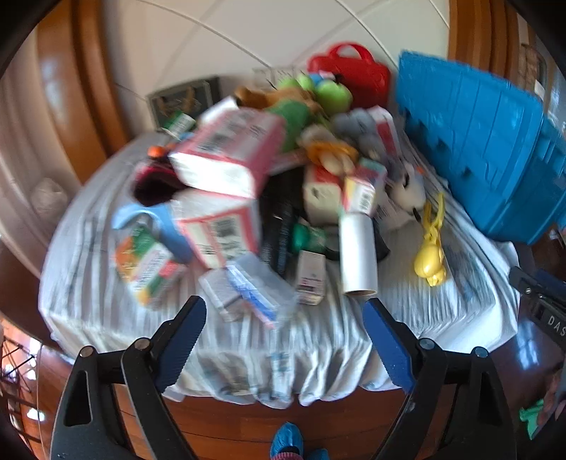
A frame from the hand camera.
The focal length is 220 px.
Please compare the spot at pixel (x=426, y=134) and the spot at pixel (x=284, y=223) and say which is nearer to the camera.
=> The spot at pixel (x=284, y=223).
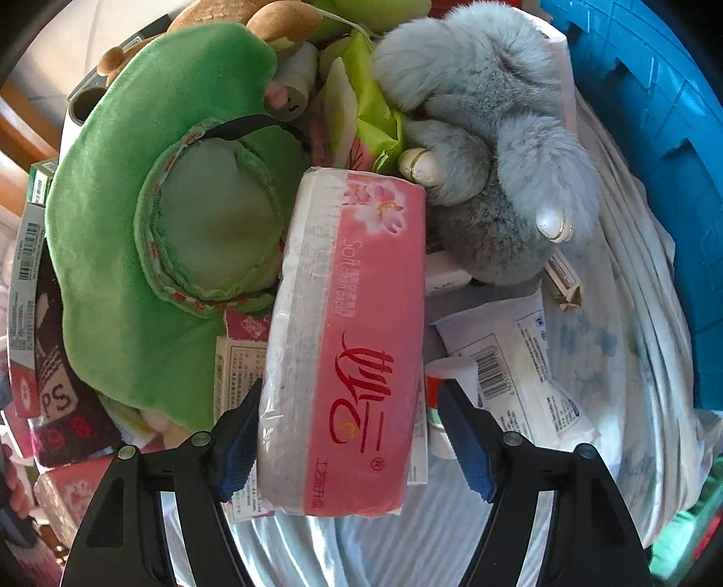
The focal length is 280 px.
Please compare the spot at pixel (x=376, y=455) and the spot at pixel (x=216, y=397) and say which is nearer to the camera.
=> The spot at pixel (x=376, y=455).
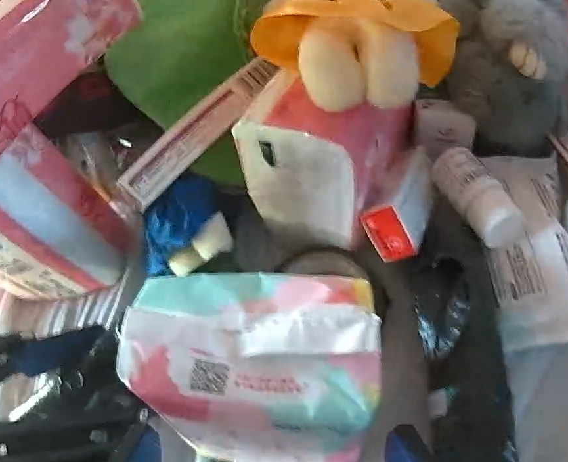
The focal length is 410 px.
Please compare the spot at pixel (x=212, y=422) and the spot at pixel (x=254, y=177) and say which is nearer to the camera.
=> The spot at pixel (x=212, y=422).
